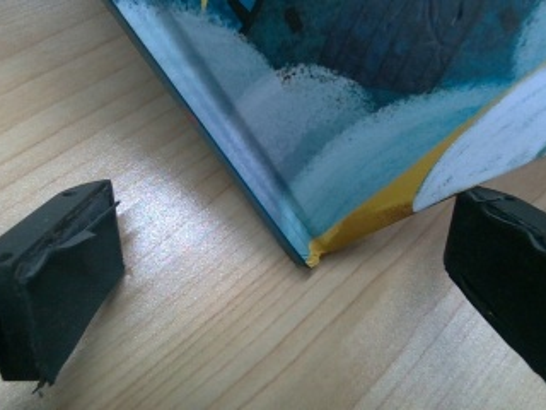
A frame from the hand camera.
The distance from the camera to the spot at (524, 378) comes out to 10.9 cm.
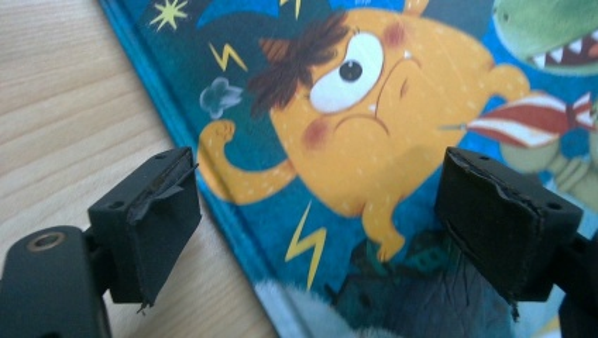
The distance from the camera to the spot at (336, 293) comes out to 9.7 cm.
